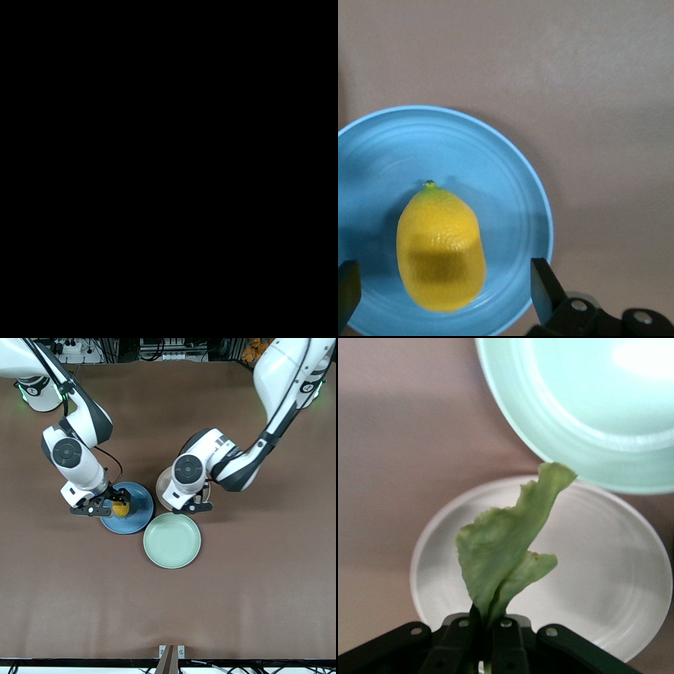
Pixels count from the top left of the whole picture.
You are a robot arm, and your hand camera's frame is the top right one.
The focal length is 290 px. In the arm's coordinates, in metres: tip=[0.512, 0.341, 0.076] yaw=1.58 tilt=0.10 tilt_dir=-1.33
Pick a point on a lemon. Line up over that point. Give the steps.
Lemon: at (441, 248)
Going straight down, the gripper lands at: (448, 253)
Gap right in the image ≈ -0.005 m
Gap up in the image ≈ 0.003 m
Image right, in the arm's axes = (cos(yaw), sin(yaw)) = (cos(1.58), sin(1.58)) = (-0.009, 1.000)
Image up, in the arm's axes = (-sin(yaw), cos(yaw)) = (-1.000, -0.009)
Move = gap right · image right + gap up · image up = -0.005 · (-0.009, 1.000) + 0.003 · (-1.000, -0.009) = (-0.003, -0.005) m
Goal = tip + move = (0.512, 0.341) + (-0.003, -0.005) = (0.509, 0.336) m
Length of the move = √((-0.003)² + (-0.005)²) = 0.006 m
Lined up before moving (within 0.02 m)? 0.006 < 0.02, so yes
